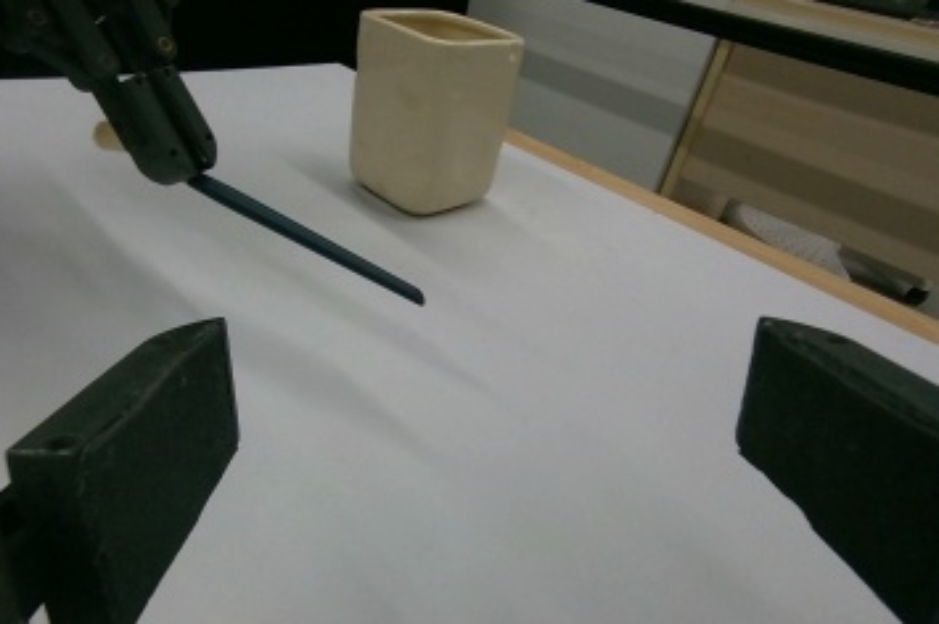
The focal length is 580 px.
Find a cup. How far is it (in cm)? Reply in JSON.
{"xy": [437, 59], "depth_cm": 30.4}
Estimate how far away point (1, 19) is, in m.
0.183
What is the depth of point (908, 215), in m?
1.155
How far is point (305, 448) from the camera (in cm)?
20.3
